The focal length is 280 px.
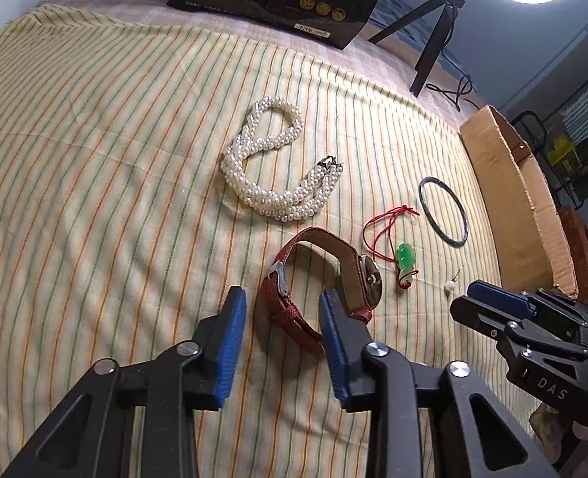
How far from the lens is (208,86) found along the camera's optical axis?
175 mm

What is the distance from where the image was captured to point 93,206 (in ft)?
0.378

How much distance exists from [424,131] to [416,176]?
83 mm

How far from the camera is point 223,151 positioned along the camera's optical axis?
161 mm

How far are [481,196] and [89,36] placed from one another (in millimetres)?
450

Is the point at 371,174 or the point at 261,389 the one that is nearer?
the point at 261,389

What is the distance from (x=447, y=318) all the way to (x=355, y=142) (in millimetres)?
159

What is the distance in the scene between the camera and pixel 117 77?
0.475ft

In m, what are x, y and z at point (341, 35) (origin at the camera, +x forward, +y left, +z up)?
(0.276, -0.062, 0.250)

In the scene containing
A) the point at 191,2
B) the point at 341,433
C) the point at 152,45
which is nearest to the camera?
the point at 341,433

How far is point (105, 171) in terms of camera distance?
0.123m

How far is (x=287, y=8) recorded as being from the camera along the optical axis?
237 millimetres

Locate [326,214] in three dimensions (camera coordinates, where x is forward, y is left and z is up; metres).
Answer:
(0.175, -0.021, 0.016)

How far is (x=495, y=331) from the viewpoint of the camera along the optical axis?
0.133 metres

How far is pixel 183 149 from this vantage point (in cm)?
14.8

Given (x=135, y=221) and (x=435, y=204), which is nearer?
(x=135, y=221)

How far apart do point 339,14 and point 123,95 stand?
0.260 m

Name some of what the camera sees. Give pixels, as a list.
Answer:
- red-strapped watch [321, 284]
